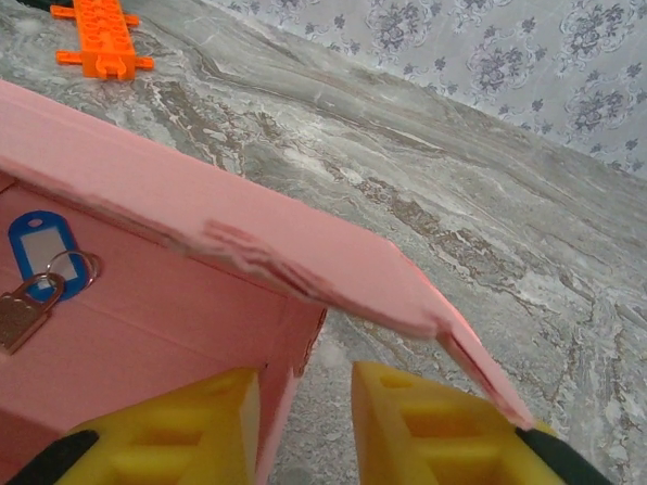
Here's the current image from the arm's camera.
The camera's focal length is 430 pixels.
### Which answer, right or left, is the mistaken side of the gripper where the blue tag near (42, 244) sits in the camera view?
right

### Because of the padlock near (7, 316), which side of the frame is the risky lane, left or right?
left

